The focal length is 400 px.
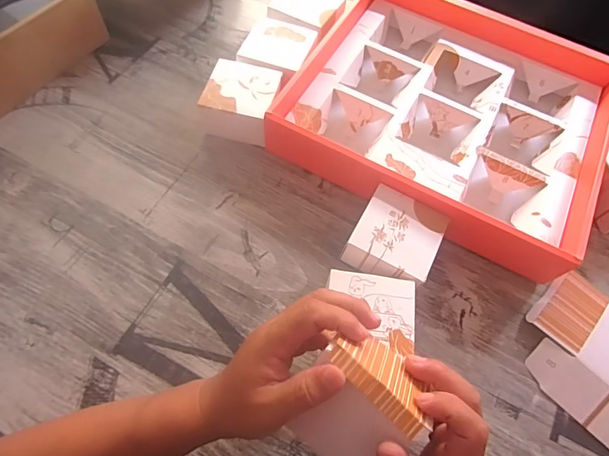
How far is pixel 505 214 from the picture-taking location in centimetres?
49.6

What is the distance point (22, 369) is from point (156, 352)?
12.6cm

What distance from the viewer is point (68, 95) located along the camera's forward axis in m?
0.546

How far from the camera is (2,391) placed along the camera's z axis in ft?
1.271

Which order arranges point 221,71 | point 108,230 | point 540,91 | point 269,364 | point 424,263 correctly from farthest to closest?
point 540,91 → point 221,71 → point 108,230 → point 424,263 → point 269,364

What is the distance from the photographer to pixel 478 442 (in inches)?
10.27

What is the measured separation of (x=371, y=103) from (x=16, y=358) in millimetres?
485

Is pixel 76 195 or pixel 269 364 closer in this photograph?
pixel 269 364

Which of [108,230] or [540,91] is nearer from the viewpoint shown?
[108,230]

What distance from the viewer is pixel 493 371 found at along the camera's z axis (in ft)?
1.383

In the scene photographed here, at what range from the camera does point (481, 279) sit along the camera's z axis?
46.7cm

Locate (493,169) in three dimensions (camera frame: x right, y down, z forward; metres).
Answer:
(0.233, -0.073, 0.498)

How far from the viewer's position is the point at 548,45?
22.32 inches

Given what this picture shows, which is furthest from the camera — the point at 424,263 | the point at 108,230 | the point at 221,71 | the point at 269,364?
the point at 221,71

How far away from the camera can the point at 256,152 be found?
0.521m

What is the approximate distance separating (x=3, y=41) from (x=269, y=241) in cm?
39.3

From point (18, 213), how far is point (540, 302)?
59.9cm

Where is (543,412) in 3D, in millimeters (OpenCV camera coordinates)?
(241, 187, 407)

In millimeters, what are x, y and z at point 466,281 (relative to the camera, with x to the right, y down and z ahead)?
(186, 61, 465)

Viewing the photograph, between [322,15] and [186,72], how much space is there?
0.686 ft

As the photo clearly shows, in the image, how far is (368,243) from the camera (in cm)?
41.8

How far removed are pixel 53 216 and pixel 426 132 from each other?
1.558 feet

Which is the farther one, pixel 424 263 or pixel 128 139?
pixel 128 139
